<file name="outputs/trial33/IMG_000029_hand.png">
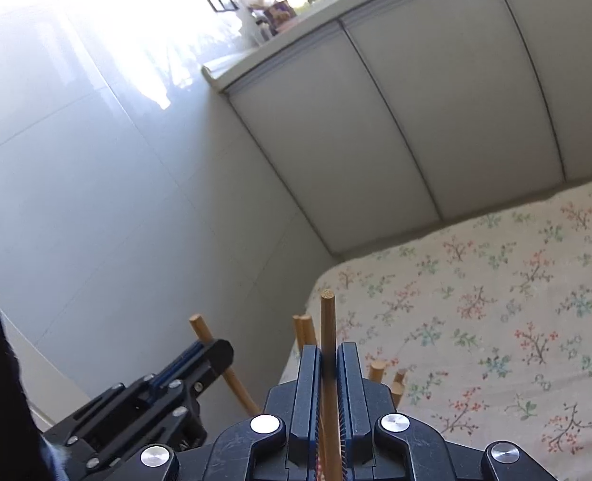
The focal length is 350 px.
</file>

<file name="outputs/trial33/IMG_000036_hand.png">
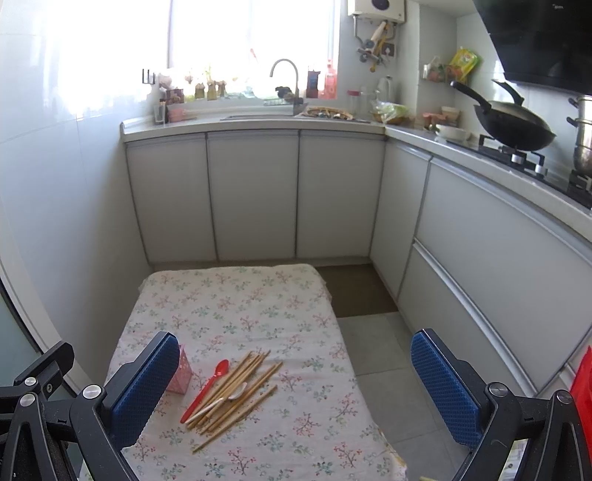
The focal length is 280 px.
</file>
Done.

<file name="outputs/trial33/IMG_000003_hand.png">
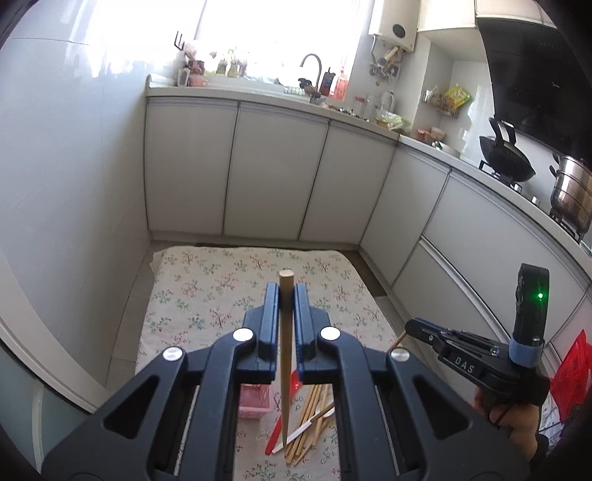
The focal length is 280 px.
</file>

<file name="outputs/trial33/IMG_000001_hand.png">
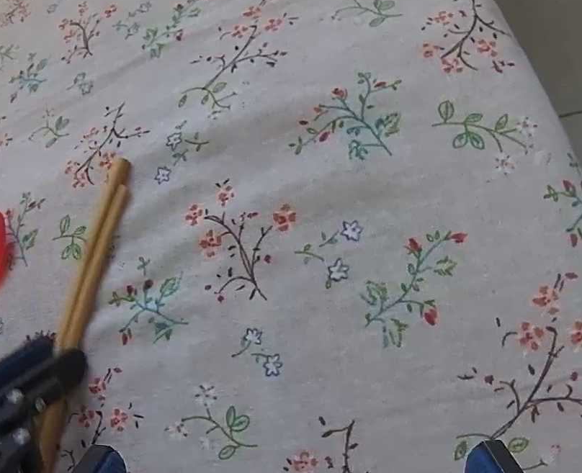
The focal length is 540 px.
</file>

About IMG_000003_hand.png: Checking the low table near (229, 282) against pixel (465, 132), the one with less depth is the low table near (229, 282).
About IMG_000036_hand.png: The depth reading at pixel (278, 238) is 131.3 cm.
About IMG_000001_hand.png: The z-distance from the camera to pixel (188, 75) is 27.5 cm.
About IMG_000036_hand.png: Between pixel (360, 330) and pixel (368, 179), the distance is 67.1 cm.
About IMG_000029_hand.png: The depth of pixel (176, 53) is 83.2 cm.
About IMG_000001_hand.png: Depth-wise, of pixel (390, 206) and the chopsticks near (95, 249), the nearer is pixel (390, 206).
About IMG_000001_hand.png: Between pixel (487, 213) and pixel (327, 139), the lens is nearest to pixel (487, 213).
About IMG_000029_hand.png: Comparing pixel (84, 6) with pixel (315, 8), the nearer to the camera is pixel (84, 6).
